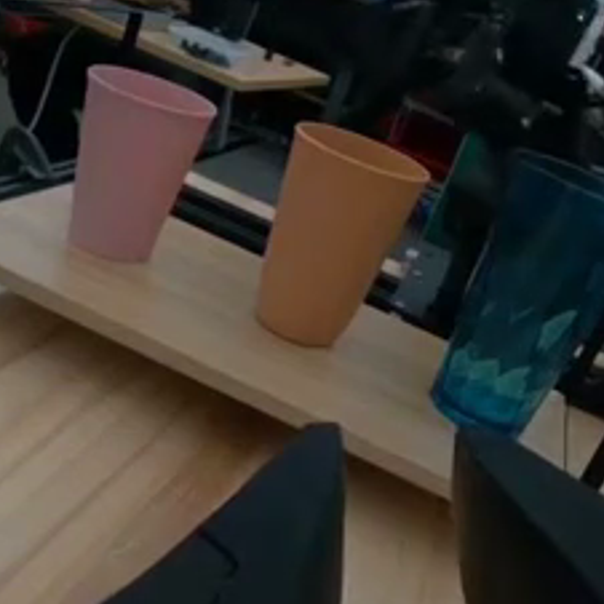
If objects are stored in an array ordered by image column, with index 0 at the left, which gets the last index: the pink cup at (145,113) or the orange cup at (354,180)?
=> the orange cup
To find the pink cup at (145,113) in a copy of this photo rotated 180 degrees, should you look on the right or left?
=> right
